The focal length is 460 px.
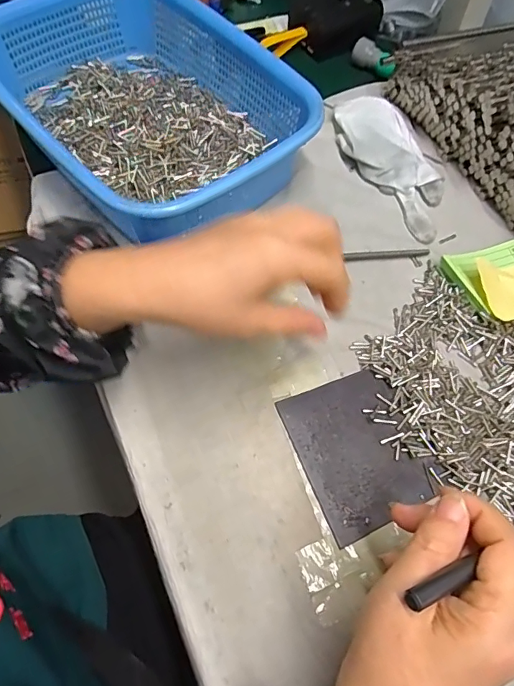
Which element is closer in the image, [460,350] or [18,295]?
[18,295]

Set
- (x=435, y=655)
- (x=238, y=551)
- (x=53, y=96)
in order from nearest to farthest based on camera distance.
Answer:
1. (x=435, y=655)
2. (x=238, y=551)
3. (x=53, y=96)

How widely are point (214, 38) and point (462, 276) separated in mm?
320

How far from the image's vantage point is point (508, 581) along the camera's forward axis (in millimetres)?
188

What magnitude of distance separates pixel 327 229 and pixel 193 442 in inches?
6.57

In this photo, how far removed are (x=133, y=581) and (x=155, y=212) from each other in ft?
0.990

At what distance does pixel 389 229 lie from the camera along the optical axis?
42.3cm

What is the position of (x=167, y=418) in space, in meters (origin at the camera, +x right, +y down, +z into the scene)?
(-0.063, 0.054, 0.327)

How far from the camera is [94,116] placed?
44.4 centimetres

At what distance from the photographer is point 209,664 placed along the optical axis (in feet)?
0.832

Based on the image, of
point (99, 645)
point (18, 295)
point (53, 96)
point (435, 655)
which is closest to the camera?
point (435, 655)

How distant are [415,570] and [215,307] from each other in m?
0.158

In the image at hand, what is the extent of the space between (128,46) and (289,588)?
0.540 meters

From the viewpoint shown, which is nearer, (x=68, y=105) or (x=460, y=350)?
(x=460, y=350)

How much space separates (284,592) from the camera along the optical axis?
0.905 feet

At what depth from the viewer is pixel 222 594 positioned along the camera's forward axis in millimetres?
273

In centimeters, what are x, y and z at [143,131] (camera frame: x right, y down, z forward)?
(-10.3, -19.1, 43.0)

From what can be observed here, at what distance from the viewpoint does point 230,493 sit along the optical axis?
301 millimetres

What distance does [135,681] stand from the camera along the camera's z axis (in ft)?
1.113

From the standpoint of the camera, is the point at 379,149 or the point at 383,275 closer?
the point at 383,275

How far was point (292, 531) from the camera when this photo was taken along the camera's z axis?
0.293 meters

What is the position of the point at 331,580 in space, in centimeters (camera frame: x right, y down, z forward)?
(4.6, 14.7, 28.0)

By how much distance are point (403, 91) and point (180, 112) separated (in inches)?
8.86
